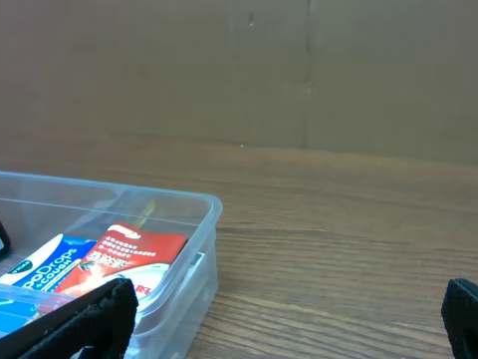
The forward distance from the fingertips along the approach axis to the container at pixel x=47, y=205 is 23.1 centimetres.
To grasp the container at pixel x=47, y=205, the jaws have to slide left.
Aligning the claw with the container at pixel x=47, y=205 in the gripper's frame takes 26.0 centimetres left and 10.1 centimetres down.
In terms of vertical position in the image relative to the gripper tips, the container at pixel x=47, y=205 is further up.
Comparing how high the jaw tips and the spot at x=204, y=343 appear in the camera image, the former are higher.
